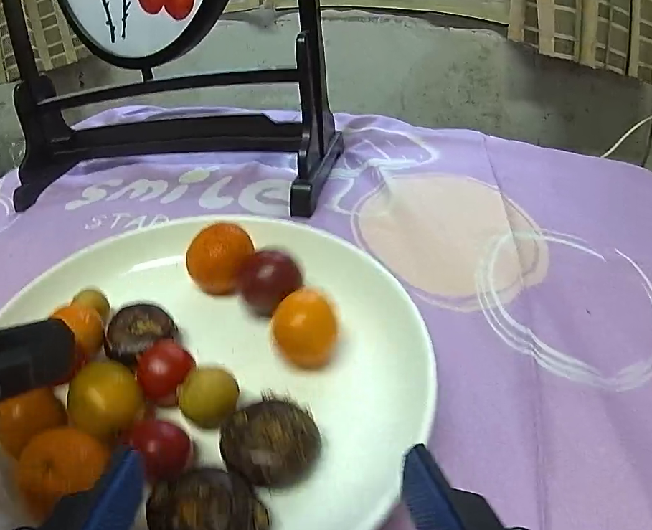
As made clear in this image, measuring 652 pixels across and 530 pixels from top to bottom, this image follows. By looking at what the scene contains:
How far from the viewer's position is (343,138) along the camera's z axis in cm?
47.8

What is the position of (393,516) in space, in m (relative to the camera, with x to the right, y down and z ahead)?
(0.031, 0.104, 0.163)

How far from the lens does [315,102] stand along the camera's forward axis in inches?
14.79

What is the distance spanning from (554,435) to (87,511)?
0.668ft

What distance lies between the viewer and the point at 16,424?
153mm

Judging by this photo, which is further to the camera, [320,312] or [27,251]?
[27,251]

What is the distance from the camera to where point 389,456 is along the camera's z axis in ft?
0.538

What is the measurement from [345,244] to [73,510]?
214 millimetres

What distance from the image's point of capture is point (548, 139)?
3.023 feet

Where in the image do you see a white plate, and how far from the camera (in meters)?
(366, 423), 0.191 meters

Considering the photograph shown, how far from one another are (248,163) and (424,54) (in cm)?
65.9

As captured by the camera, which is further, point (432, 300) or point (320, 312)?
point (432, 300)

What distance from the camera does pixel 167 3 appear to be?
1.080 feet

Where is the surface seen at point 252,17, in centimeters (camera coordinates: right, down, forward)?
(-15.0, -58.8, 91.3)

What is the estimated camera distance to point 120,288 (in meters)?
0.272

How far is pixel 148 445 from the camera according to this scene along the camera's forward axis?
0.157 meters

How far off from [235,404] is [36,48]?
1142 millimetres

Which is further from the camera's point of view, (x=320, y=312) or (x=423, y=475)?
(x=320, y=312)
